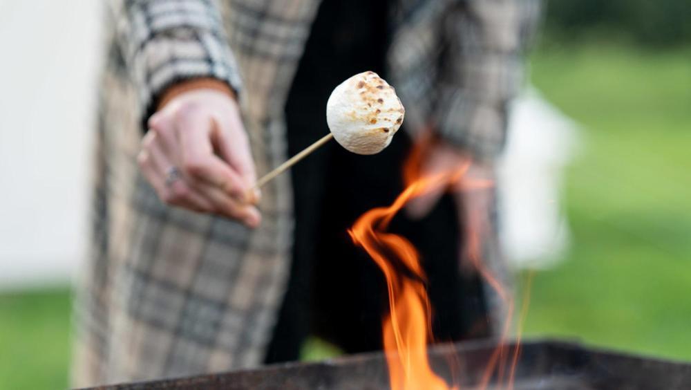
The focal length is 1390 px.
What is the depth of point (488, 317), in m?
1.134
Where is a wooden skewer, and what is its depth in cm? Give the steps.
Location: (291, 161)
Endpoints: (251, 189), (332, 134)
Size in pixels = √((332 - 251)² + (189 - 134)²) = 98 px
Physical size ≈ 5.3 cm
Distance from the camera = focal length · physical size / size in pixels = 1390 · 5.3 / 98 = 75.2 cm
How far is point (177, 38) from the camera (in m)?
0.879
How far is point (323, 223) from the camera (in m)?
1.111
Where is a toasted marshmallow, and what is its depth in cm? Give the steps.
Location: (364, 113)
Endpoints: (362, 153), (366, 72)
Size in pixels = √((366 - 362)² + (153 - 72)²) = 81 px
Physical size ≈ 4.3 cm
Distance from the camera = focal length · physical size / size in pixels = 1390 · 4.3 / 81 = 73.8 cm
